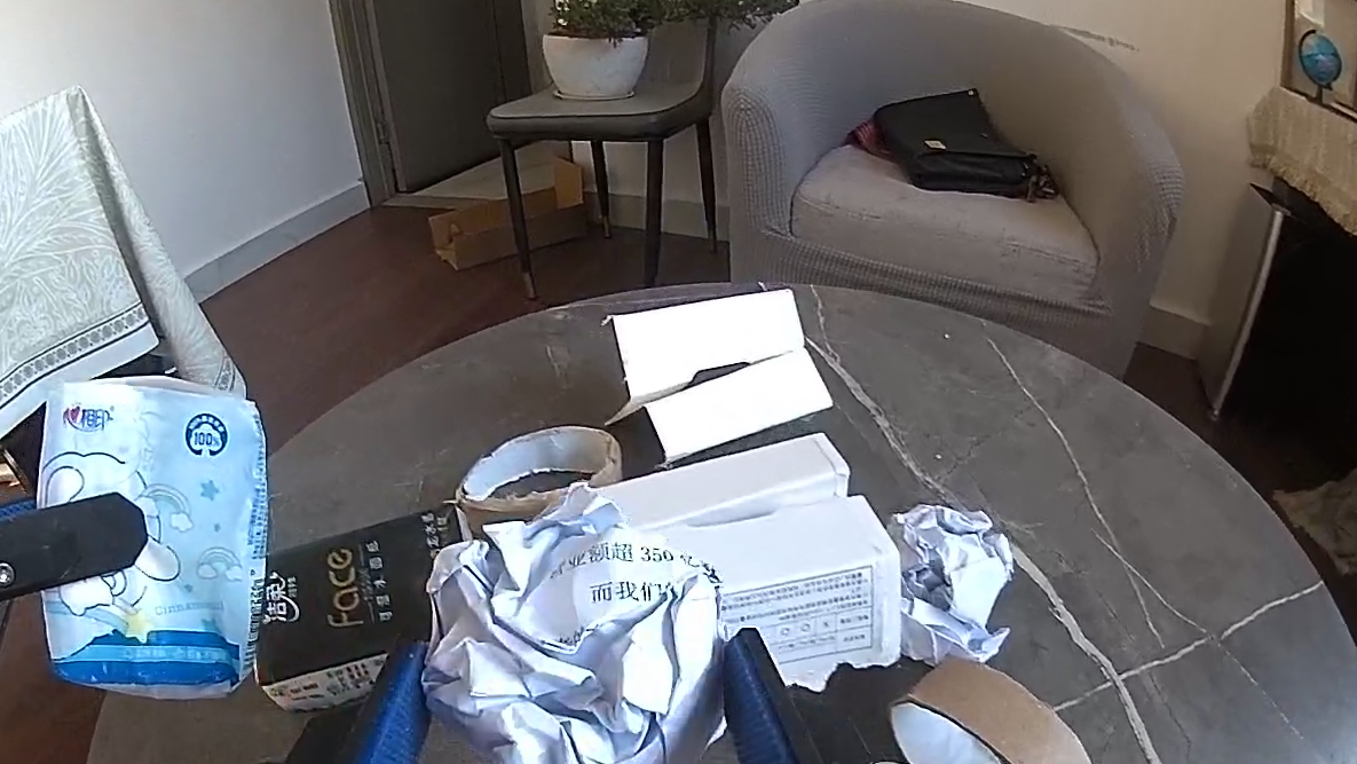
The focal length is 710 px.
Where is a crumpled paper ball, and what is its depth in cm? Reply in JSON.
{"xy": [578, 642], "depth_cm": 10.8}
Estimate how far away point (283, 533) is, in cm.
26.1
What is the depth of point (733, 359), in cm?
26.0
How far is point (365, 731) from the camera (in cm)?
9.0
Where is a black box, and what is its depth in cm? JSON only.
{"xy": [349, 607], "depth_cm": 20.2}
